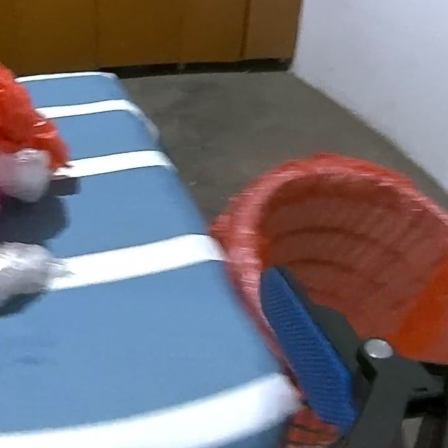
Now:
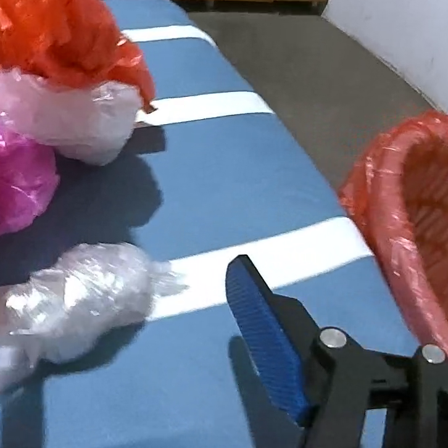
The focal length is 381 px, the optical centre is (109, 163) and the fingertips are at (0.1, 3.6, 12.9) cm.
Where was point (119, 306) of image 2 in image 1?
[25, 276]
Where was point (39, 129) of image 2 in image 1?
out of view
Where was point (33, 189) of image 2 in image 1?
out of view
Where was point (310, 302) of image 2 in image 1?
[157, 285]
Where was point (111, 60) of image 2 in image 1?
[31, 135]
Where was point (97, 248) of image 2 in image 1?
[14, 244]
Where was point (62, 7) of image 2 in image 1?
out of view
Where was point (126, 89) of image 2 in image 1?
[37, 152]
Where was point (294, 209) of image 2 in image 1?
[162, 229]
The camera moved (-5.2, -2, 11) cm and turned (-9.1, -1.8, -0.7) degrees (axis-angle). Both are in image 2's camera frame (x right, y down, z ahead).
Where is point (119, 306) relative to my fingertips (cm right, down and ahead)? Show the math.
In image 1: (25, 276)
Lens distortion: small
With the camera's turn undone = (25, 276) rotated by (9.1, 1.8, 0.7) degrees = (39, 211)
Parallax in y = 211 - 306 = -95 px
Pixels from centre = 211 - 163 = 48 px
Depth = (focal length * move down - pixels from centre * move ahead) / parallax = (381 * (-2) - 48 * 11) / (-95) = (-762 - 528) / (-95) = -1290 / (-95) = 13.6 cm
Right of the camera ~ 0.4 cm
Down from the camera ~ 5.4 cm
From the fingertips = (right, down, depth) - fingertips = (0.4, 5.4, 13.6) - (0.1, 3.6, 12.9) = (0.3, 1.8, 0.7) cm
Between the fingers? no
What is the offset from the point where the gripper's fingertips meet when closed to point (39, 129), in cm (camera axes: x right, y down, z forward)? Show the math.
In image 1: out of view, so can't triangulate
Depth by eye ~ 15.8 cm
Right of the camera = (x - centre x) * depth / focal length = (39 - 109) * 15.8 / 381 = -2.9 cm
Down from the camera = (y - centre y) * depth / focal length = (129 - 163) * 15.8 / 381 = -1.4 cm
From the fingertips = (right, down, depth) - fingertips = (-2.9, -1.4, 15.8) - (0.1, 3.6, 12.9) = (-3.0, -5.0, 2.9) cm
Between the fingers? no
